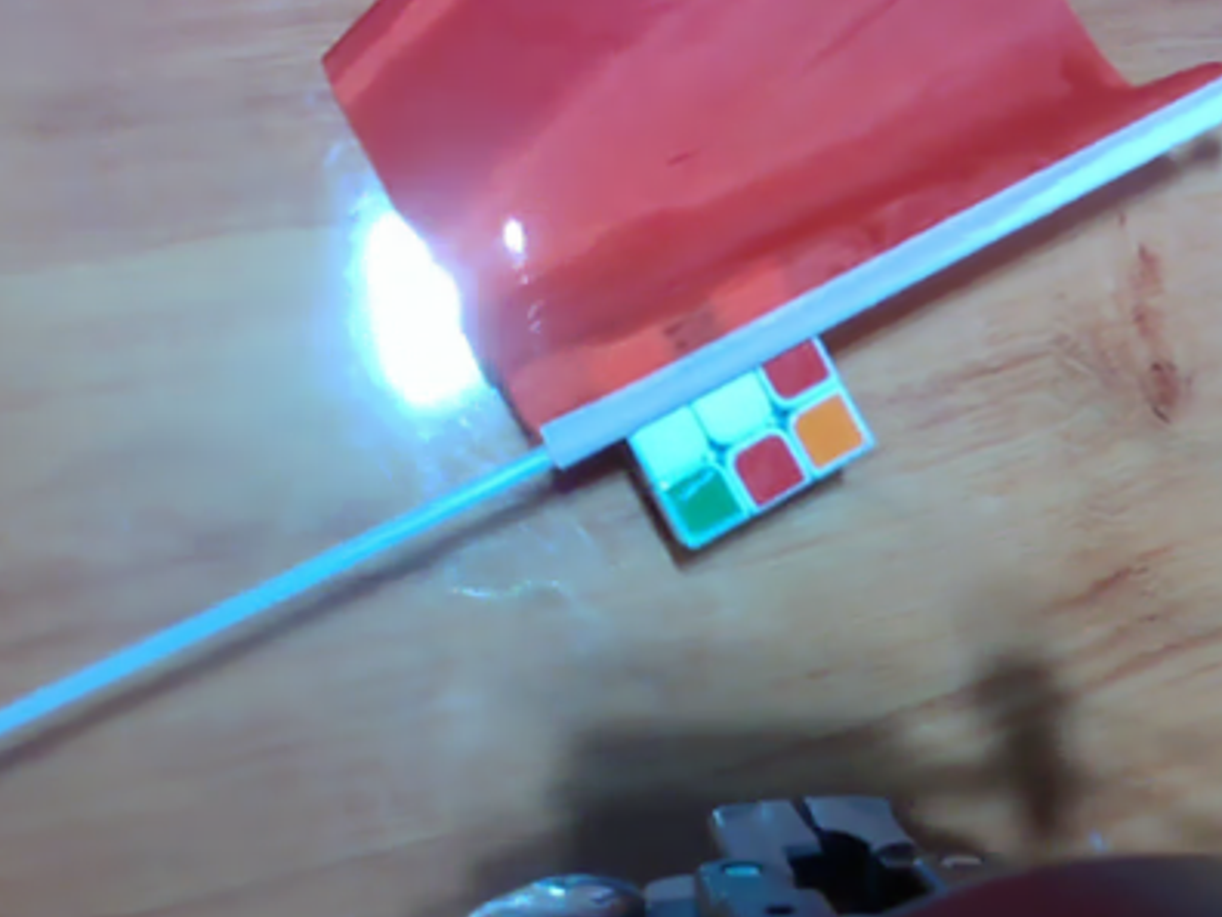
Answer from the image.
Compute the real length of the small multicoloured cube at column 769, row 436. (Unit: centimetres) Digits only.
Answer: 5
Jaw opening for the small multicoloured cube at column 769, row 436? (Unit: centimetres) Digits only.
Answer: 3
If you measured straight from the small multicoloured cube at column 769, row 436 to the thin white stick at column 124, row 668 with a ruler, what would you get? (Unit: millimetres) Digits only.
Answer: 196
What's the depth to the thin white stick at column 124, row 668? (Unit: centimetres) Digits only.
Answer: 40
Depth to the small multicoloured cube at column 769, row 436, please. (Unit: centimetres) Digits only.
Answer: 35
